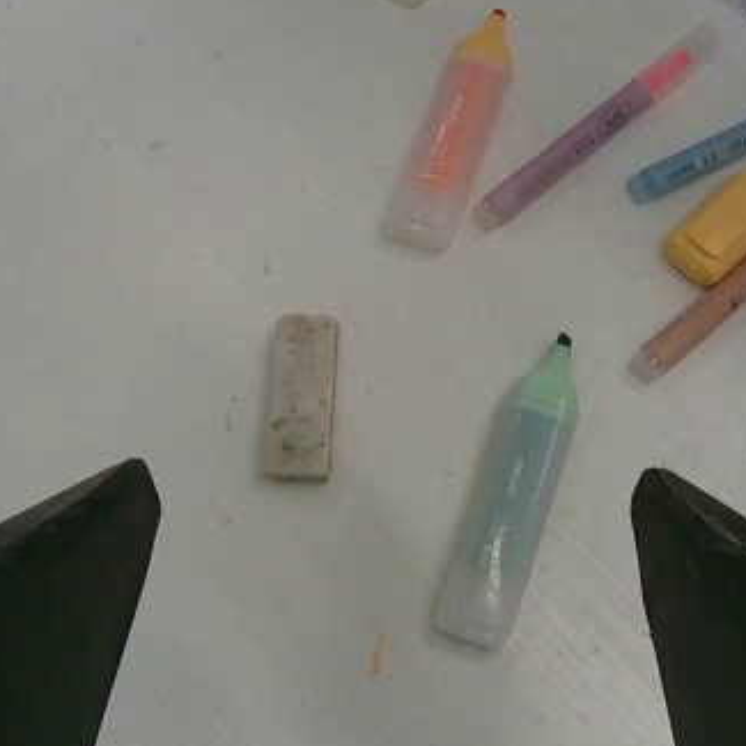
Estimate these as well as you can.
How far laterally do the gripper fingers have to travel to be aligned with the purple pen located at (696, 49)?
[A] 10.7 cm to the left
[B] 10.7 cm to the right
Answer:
B
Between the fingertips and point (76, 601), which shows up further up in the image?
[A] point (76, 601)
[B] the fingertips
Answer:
B
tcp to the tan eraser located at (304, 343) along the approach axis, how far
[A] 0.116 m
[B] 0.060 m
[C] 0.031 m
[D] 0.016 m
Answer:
A
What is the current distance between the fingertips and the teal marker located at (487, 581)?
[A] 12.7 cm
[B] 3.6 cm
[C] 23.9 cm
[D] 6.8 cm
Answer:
A
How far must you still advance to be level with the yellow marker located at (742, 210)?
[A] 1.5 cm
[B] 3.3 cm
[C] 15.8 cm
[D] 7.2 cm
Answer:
C
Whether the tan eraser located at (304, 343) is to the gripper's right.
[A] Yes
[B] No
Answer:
B
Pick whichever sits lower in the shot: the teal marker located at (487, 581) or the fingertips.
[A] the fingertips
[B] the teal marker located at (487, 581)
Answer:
B
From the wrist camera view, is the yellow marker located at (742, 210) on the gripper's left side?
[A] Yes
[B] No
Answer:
B
